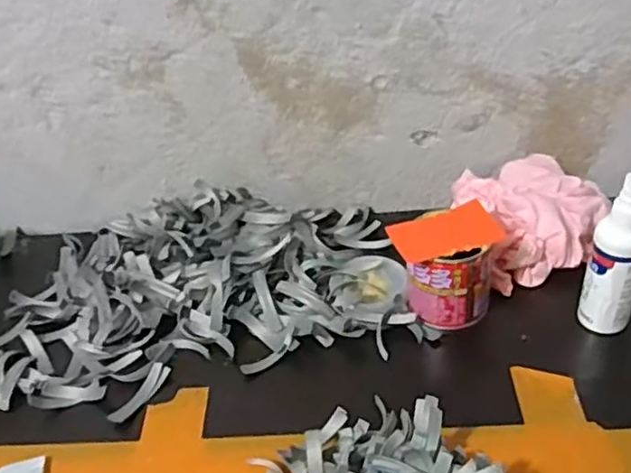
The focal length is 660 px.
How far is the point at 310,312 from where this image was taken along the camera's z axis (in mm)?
524

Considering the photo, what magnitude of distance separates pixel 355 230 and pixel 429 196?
8.0cm

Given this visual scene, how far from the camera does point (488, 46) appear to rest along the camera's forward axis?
0.55 metres

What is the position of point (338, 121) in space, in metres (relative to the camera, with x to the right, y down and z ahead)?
(0.023, -0.099, 0.598)

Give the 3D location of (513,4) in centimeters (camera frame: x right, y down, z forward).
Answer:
(15.8, -18.2, 53.2)

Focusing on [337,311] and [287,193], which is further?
[287,193]

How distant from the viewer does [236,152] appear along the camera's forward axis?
617mm

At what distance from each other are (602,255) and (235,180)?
33.5 cm

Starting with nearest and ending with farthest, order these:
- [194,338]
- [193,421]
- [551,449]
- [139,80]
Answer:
1. [551,449]
2. [193,421]
3. [194,338]
4. [139,80]

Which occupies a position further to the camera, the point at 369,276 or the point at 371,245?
the point at 371,245

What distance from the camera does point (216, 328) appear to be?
1.727 ft

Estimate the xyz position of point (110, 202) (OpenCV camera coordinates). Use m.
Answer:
(-0.188, -0.028, 0.654)

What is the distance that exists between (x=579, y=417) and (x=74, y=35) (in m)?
0.48

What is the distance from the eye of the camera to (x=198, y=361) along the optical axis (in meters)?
0.51

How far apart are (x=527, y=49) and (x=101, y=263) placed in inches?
16.12

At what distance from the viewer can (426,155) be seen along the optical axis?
61.4 cm

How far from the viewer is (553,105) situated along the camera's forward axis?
1.893 feet

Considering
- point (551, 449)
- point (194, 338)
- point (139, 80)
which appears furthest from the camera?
point (139, 80)

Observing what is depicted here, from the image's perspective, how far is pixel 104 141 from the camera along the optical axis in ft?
2.05

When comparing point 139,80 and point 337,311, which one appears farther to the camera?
point 139,80

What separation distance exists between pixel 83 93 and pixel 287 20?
7.30 inches

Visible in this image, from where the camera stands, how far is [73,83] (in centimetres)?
59.3

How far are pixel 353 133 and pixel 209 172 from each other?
137mm
